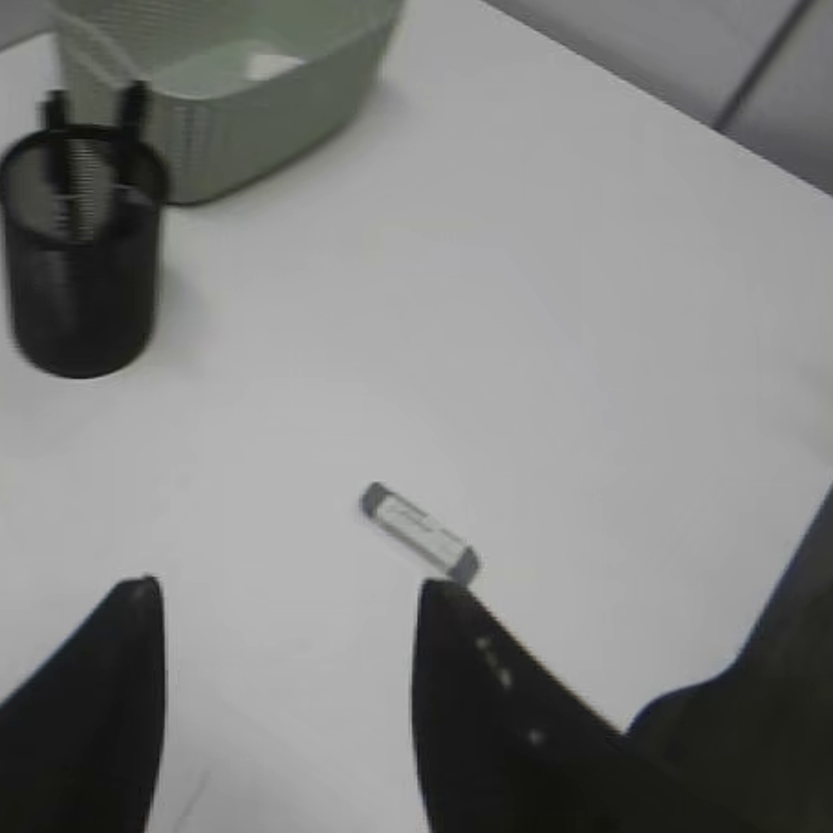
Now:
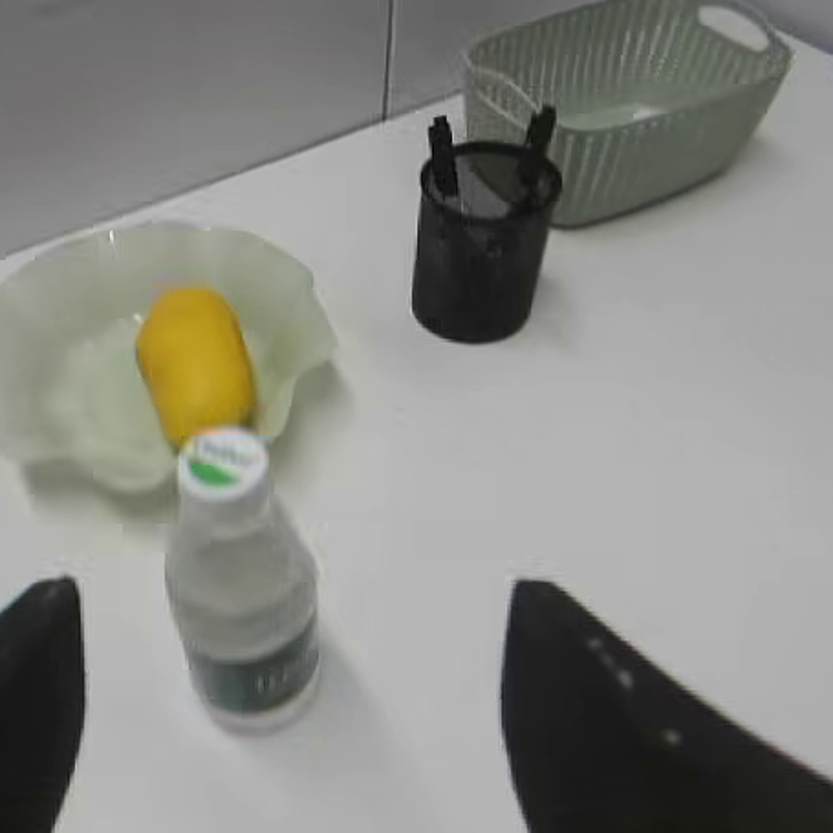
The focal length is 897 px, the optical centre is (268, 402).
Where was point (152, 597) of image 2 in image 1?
out of view
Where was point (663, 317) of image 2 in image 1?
[302, 314]
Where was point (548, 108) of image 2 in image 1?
[138, 80]
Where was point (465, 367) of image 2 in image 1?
[86, 411]
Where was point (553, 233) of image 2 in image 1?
[173, 216]
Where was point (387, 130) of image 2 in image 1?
out of view
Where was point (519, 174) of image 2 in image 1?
[115, 169]
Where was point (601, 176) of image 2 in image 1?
[217, 150]
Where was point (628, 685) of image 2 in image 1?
on the gripper
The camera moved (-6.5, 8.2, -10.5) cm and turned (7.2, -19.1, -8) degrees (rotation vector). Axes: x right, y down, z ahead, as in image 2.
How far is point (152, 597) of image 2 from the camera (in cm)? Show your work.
Match in image 1: out of view, so can't triangulate
Depth ≈ 45.7 cm
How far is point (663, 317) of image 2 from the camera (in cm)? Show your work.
Match in image 1: (302, 314)
Lens distortion: small
Corrected for the turn = (302, 314) rotated by (-7.2, 19.1, 8) degrees = (621, 453)
Disparity in y = 453 − 317 = 136 px
Pixels from centre = 453 − 402 = 51 px
Depth = (focal length × move down − pixels from centre × move ahead) / disparity = (897 × 8.2 − 51 × (-10.5)) / 136 = (7355.4 − (-535.5)) / 136 = 7890.9 / 136 = 58.0 cm
